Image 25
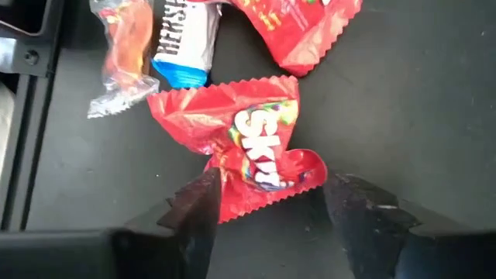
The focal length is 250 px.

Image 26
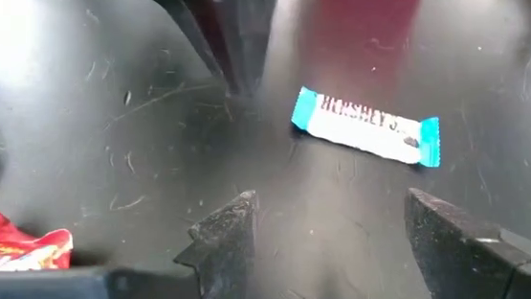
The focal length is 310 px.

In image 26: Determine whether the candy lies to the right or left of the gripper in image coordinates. right
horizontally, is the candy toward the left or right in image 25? left
